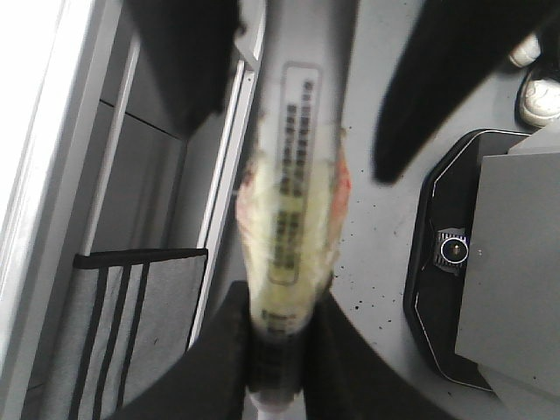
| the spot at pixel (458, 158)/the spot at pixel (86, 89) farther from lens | spot at pixel (458, 158) |
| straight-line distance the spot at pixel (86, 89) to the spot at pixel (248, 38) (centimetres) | 40.8 |
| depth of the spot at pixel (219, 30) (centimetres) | 8.3 |
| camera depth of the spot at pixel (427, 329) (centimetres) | 87.4 |
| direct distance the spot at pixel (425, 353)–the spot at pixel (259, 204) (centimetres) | 96.0 |
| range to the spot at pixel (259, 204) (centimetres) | 8.0 |
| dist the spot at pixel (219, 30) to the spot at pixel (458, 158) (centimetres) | 91.3 |
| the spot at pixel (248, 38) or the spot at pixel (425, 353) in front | spot at pixel (248, 38) |
